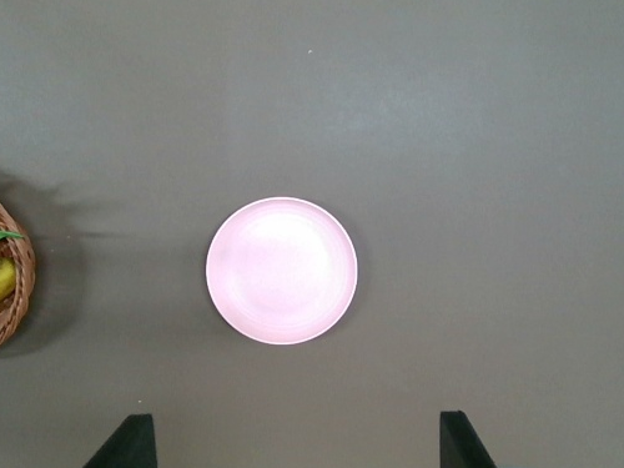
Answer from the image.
How far into the scene is pixel 512,390, counting from the camera, in inches?
~26.9 in

How far away from the viewer does pixel 305,311 sit, in inches?
~25.8 in

what depth is pixel 23,386 at
In inches, please.
~26.4 in

Less than 51 in from the camera: is that where pixel 302,351 is?
Yes

